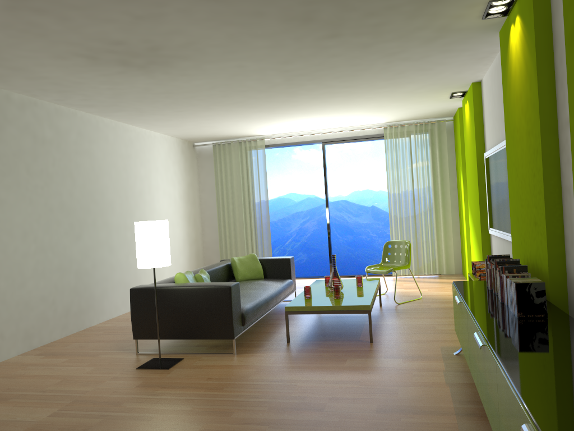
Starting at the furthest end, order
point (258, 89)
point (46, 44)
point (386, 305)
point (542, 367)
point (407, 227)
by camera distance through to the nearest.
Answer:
point (407, 227), point (386, 305), point (258, 89), point (46, 44), point (542, 367)

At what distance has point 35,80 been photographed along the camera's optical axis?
470 centimetres

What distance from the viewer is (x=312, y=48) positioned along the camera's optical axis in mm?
4283

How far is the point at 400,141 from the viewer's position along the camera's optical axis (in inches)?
331

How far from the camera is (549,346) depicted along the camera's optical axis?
87.0 inches

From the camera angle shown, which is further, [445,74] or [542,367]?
[445,74]

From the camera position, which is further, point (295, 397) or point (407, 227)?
point (407, 227)

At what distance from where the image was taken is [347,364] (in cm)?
397

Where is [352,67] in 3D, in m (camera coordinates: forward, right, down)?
(4.96, 0.66, -1.47)

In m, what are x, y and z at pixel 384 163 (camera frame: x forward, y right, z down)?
(14.69, 2.89, -1.53)

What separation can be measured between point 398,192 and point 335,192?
6.59 meters

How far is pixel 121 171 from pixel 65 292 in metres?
1.96

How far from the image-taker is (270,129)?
8.41 meters

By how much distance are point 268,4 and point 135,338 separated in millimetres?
3155

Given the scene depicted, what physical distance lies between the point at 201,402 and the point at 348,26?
294 cm

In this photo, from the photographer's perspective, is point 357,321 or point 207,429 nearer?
point 207,429

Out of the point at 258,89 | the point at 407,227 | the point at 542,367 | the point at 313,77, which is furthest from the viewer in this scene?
the point at 407,227

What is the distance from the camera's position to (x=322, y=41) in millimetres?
4112

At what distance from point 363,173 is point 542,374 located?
13186 millimetres

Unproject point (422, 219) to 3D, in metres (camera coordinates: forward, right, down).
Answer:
(8.40, 2.29, 0.06)

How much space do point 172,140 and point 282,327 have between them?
4419mm

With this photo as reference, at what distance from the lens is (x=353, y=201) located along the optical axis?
588 inches

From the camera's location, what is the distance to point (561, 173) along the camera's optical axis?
3.08 metres
